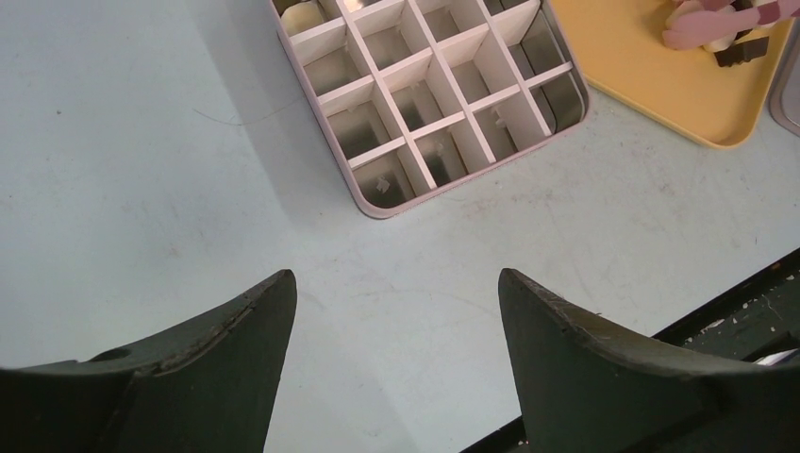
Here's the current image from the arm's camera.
Is the closest approach of the TCP's axis to the grey gridded box at column 377, row 210 within 30 millimetres? Answer yes or no. No
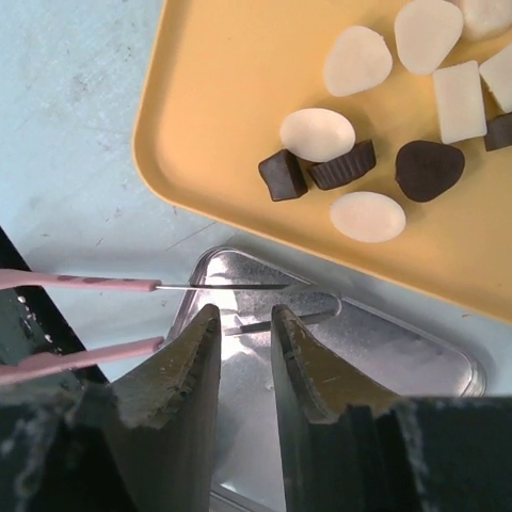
Is the closest approach of the TCP's axis to the chocolate within 50 millimetres? Answer yes or no. No
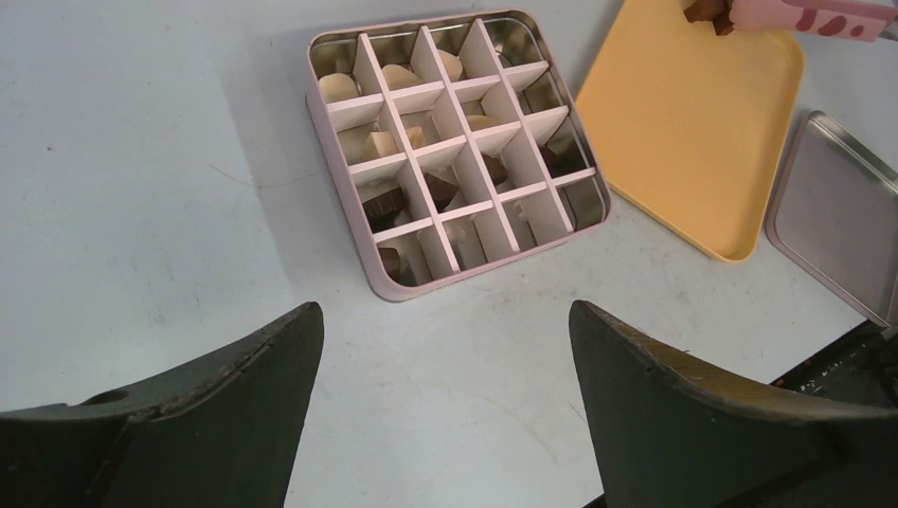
Is the closest approach of the TCP's axis to the pink divided box at column 345, row 185 within 50 millimetres? Answer yes or no. No
